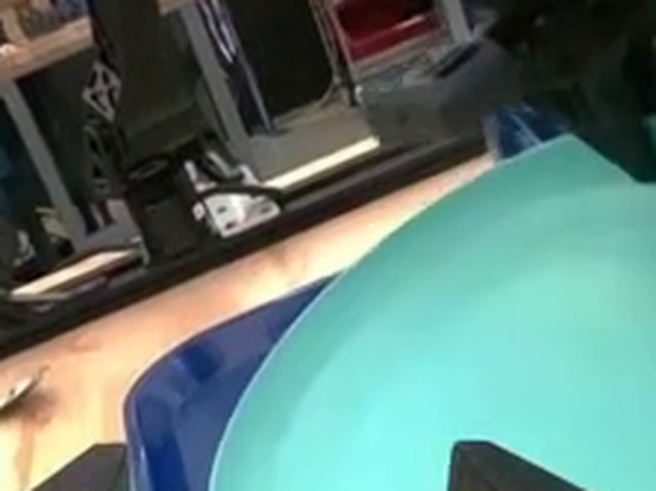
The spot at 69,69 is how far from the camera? 269.3 cm
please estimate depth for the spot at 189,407 52.6 cm
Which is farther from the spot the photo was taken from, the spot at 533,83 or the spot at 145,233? The spot at 145,233
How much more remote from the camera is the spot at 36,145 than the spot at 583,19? 232.0 cm
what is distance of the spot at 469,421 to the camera 40.2 cm
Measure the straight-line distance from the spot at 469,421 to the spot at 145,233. 40.6 cm
